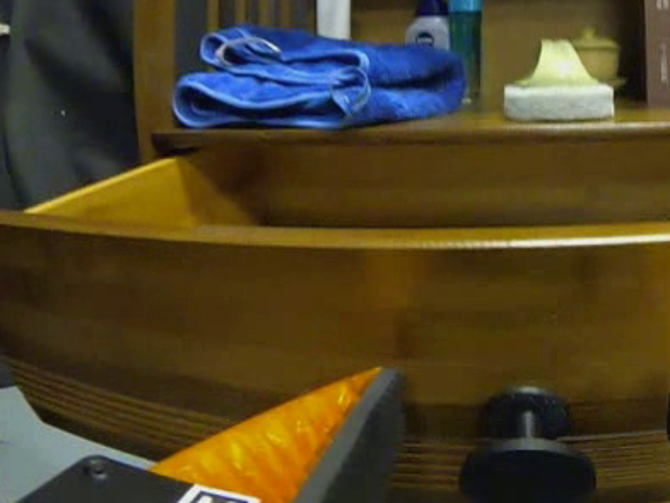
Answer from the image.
Question: What's the range from the camera to the point at [233, 454]?
A. 57 mm
B. 115 mm
Answer: B.

Question: Find the depth of the countertop @ [667, 118].
A. 412 mm
B. 585 mm
C. 291 mm
D. 205 mm
Answer: C.

Question: How much extra depth does the point at [110, 71] have over the point at [518, 170]?
A. 759 mm
B. 1237 mm
C. 2018 mm
D. 465 mm
Answer: A.

